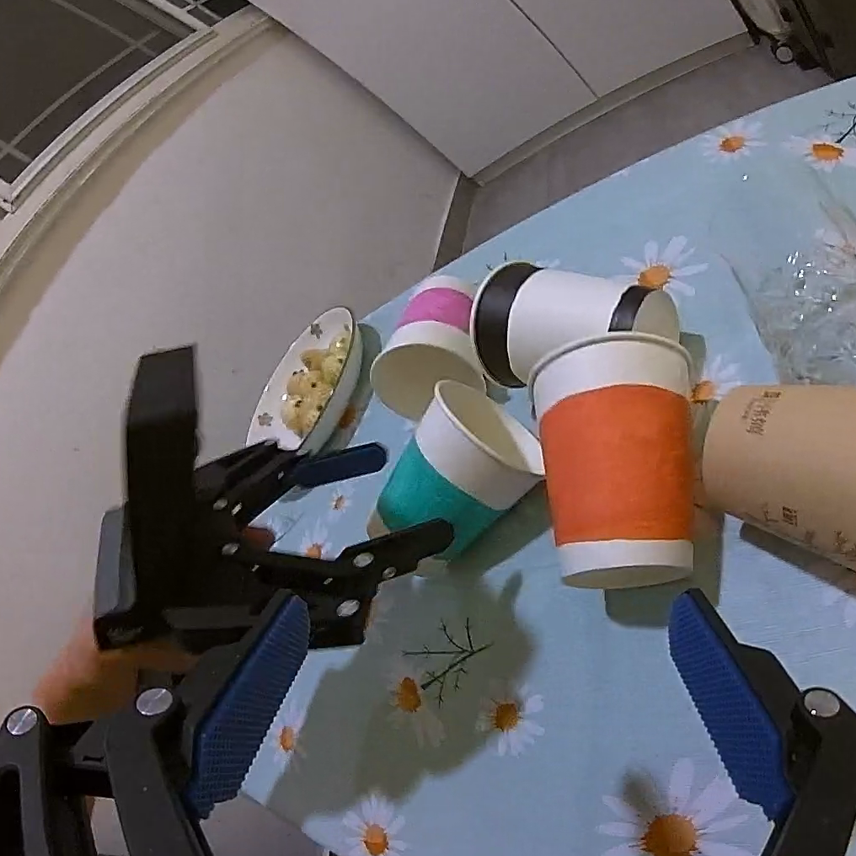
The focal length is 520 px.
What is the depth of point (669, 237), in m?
0.29
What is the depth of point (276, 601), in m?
0.10
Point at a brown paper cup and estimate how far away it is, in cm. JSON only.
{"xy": [847, 471], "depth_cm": 12.3}
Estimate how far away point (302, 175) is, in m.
1.02
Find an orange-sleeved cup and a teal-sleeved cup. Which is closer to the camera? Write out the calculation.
Orange-sleeved cup: at (608, 395), depth ≈ 19.4 cm
Teal-sleeved cup: at (468, 463), depth ≈ 24.4 cm
Comparison: 19.4 < 24.4
Closer: orange-sleeved cup
